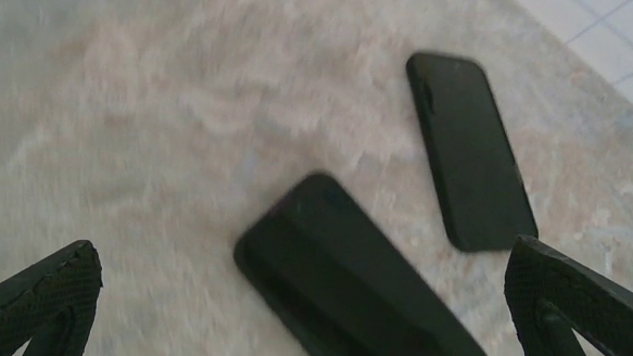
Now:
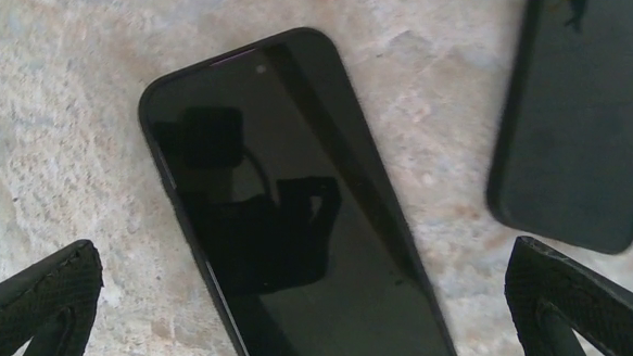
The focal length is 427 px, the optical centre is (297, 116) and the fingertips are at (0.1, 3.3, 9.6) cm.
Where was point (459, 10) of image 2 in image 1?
[385, 131]
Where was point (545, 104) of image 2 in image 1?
[455, 170]
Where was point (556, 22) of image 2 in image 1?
[438, 120]
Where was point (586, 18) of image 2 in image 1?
[452, 112]
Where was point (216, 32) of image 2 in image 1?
[257, 193]
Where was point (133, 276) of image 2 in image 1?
out of view
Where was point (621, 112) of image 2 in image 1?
[493, 156]
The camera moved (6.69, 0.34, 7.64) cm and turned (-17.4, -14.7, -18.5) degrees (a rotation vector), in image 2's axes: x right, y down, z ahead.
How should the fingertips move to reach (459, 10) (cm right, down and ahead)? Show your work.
Match in image 1: (385, 131)
Lens distortion: small
With the camera's turn undone = (385, 131) rotated by (17.4, 14.7, 18.5) degrees = (523, 46)
Shift in x = 523 - 459 = 64 px
Pixels from centre = 523 - 297 = 226 px
Depth = (focal length * move right - pixels from centre * move ahead) / shift = (427 * 6.69 - 226 * 7.64) / 64 = (2856.63 - 1726.64) / 64 = 1129.99 / 64 = 17.7 cm
Right of the camera = (x - centre x) * depth / focal length = (459 - 297) * 17.7 / 427 = 6.7 cm
Down from the camera = (y - centre y) * depth / focal length = (10 - 116) * 17.7 / 427 = -4.4 cm
From the fingertips = (right, down, depth) - fingertips = (6.7, -4.4, 17.7) - (0.1, 3.3, 9.6) = (6.6, -7.7, 8.1) cm
Would the fingertips close on that exact spot? no
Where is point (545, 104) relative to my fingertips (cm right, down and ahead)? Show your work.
Match in image 1: (455, 170)
Lens distortion: small
With the camera's turn undone = (455, 170) rotated by (17.4, 14.7, 18.5) degrees = (584, 112)
Shift in x = 584 - 545 = 39 px
Pixels from centre = 584 - 297 = 287 px
Depth = (focal length * move right - pixels from centre * move ahead) / shift = (427 * 6.69 - 287 * 7.64) / 39 = (2856.63 - 2192.68) / 39 = 663.95 / 39 = 17.0 cm
Right of the camera = (x - centre x) * depth / focal length = (545 - 297) * 17.0 / 427 = 9.9 cm
Down from the camera = (y - centre y) * depth / focal length = (104 - 116) * 17.0 / 427 = -0.5 cm
From the fingertips = (right, down, depth) - fingertips = (9.9, -0.5, 17.0) - (0.1, 3.3, 9.6) = (9.8, -3.8, 7.4) cm
Would the fingertips close on that exact spot? no
